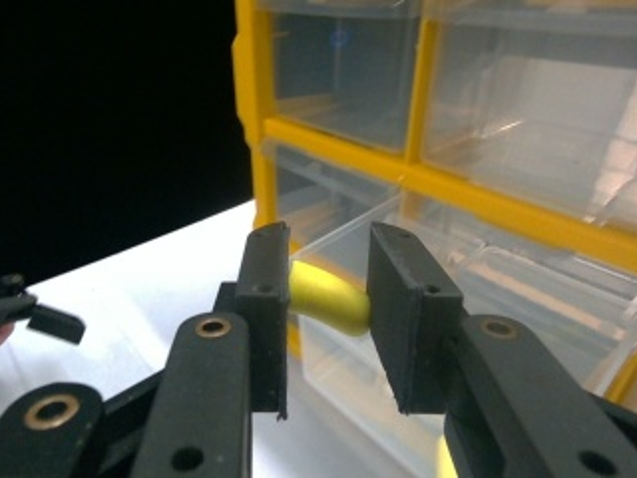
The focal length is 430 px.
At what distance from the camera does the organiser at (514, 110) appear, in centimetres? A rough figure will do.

Around 19 cm

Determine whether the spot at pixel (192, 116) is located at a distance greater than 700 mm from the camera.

Yep

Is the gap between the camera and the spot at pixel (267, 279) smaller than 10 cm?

Yep

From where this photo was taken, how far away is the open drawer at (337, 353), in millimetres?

Around 207 mm

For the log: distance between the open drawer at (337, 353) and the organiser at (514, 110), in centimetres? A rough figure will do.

Around 13 cm

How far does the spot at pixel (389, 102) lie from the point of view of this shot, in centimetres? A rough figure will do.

Around 23 cm

